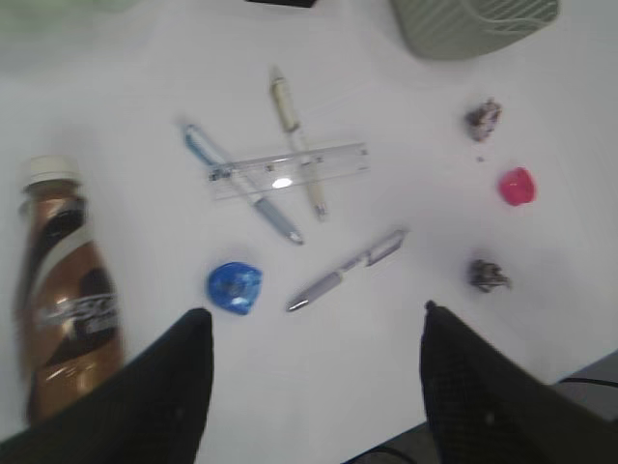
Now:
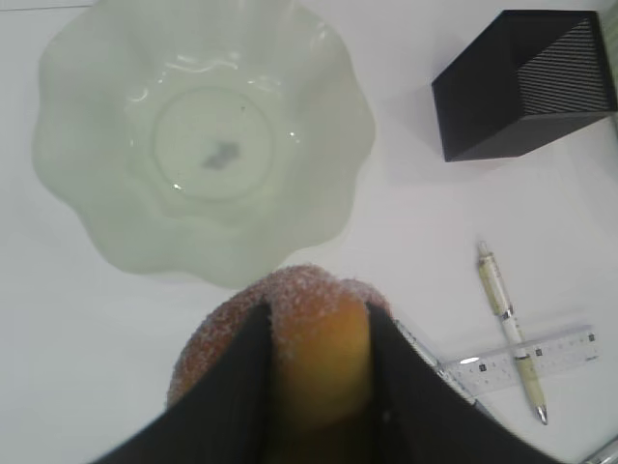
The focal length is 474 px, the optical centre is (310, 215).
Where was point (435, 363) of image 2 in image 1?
[226, 162]
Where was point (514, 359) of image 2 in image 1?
[298, 164]
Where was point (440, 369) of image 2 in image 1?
[232, 167]
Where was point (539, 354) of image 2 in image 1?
[320, 161]
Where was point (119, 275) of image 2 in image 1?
out of view
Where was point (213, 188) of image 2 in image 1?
out of view
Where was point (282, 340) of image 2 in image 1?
moved
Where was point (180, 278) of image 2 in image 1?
out of view
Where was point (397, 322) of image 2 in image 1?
[190, 127]
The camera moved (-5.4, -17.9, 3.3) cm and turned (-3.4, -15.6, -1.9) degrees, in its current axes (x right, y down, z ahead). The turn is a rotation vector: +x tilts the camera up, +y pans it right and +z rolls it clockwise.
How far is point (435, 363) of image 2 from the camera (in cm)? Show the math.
Same point in image 1: (226, 162)
Lens distortion: small
With the camera's turn undone = (226, 162) rotated by (3.4, 15.6, 1.9) degrees = (358, 133)
Disparity in y = 133 - 363 = -230 px
Pixels from centre = 133 - 215 = -82 px
Depth = (focal length * move down - pixels from centre * move ahead) / disparity = (474 * (-17.9) - (-82) * 3.3) / (-230) = (-8484.6 - (-270.6)) / (-230) = -8214 / (-230) = 35.7 cm
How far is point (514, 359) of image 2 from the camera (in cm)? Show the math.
Same point in image 1: (298, 164)
Lens distortion: small
With the camera's turn undone = (298, 164) rotated by (3.4, 15.6, 1.9) degrees = (432, 135)
Disparity in y = 135 - 359 = -224 px
Pixels from centre = 135 - 215 = -80 px
Depth = (focal length * move down - pixels from centre * move ahead) / disparity = (474 * (-17.9) - (-80) * 3.3) / (-224) = (-8484.6 - (-264)) / (-224) = -8220.6 / (-224) = 36.7 cm
